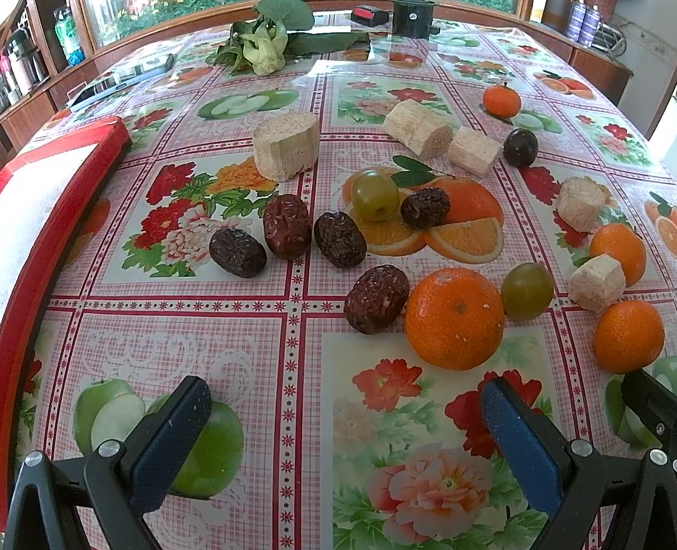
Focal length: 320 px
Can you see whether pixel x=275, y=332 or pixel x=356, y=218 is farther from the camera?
pixel x=356, y=218
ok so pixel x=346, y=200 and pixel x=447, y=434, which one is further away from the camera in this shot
pixel x=346, y=200
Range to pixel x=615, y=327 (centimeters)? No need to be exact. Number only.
9
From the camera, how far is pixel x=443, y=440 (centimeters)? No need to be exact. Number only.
10
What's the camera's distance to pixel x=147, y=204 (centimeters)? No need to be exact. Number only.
17
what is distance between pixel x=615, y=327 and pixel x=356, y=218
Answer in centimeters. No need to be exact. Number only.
13
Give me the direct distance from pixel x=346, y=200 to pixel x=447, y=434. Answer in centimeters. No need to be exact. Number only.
12
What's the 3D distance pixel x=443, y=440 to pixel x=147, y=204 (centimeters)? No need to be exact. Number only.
20
